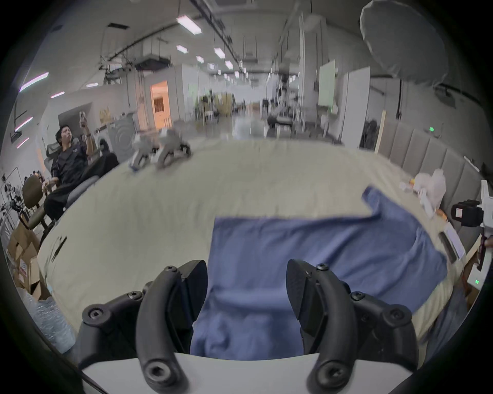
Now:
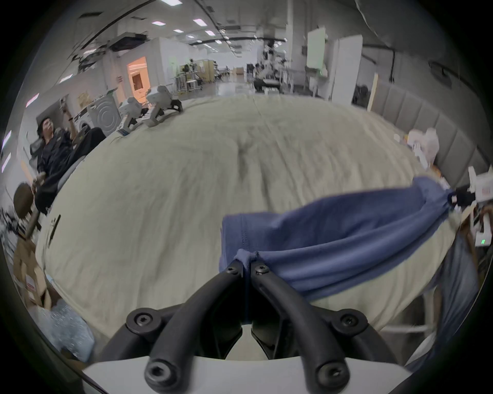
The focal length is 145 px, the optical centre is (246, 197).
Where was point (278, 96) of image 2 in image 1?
[285, 143]
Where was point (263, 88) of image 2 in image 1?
[276, 126]
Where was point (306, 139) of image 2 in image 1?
[301, 206]
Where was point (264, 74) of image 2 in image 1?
[277, 111]
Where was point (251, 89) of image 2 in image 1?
[265, 126]
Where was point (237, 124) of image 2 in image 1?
[237, 182]
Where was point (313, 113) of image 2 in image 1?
[317, 166]
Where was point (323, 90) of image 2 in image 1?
[333, 127]
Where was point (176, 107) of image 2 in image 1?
[184, 150]
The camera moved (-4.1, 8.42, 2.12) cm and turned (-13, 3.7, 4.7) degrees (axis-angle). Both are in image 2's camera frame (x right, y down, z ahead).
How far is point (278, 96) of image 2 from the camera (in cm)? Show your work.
Same point in image 1: (285, 143)
Lens distortion: too large to triangulate
Depth ≈ 75.8 cm
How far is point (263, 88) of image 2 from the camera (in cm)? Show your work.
Same point in image 1: (276, 126)
Lens distortion: too large to triangulate
Depth ≈ 302.5 cm
